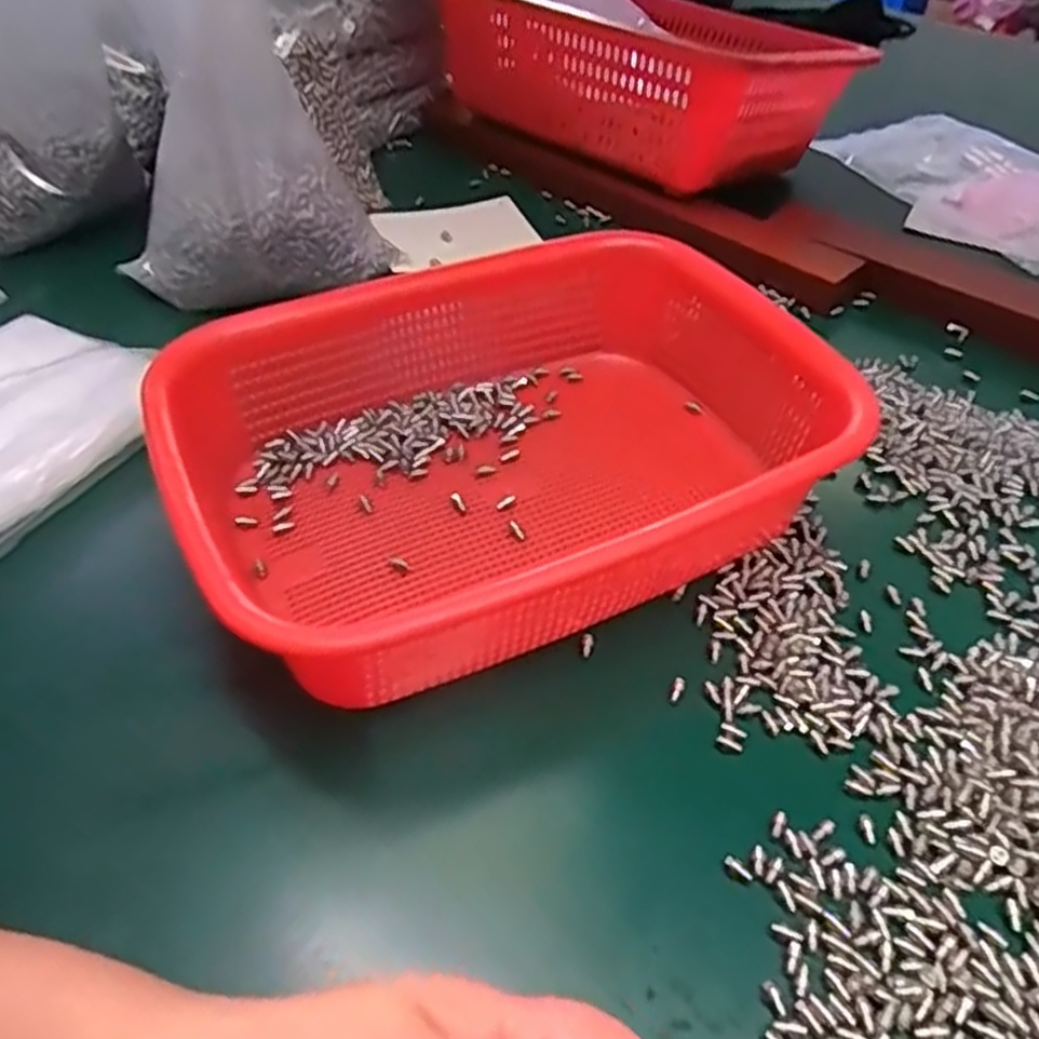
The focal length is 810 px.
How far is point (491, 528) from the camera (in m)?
0.336
